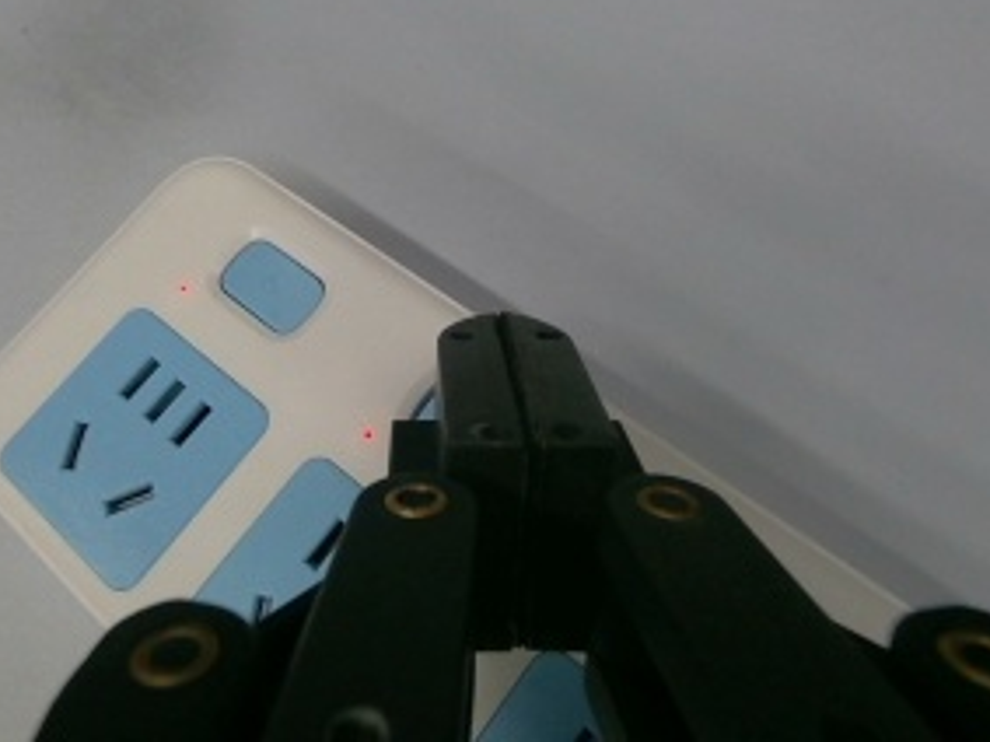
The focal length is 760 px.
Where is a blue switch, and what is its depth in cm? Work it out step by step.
Position in the image: (271, 285)
Opposite edges: (251, 312), (293, 260)
Size in the image = sqrt((293 - 251)^2 + (312 - 260)^2) = 67 px
Actual size ≈ 1.1 cm
Depth = focal length * actual size / size in the image = 760 * 1.1 / 67 = 12.5 cm
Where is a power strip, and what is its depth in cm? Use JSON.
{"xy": [124, 428], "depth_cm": 11.9}
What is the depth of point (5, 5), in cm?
20.3
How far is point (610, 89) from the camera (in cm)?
16.0
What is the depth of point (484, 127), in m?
0.162
